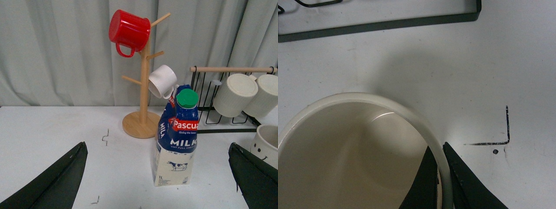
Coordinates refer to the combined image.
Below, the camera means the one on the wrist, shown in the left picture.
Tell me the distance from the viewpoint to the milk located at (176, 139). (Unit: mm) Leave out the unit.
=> 274
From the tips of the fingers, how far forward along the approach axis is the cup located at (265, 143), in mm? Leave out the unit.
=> 184
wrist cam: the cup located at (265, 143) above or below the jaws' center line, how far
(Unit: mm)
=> 167 down
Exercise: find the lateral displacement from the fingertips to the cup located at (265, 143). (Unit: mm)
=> 245 to the right
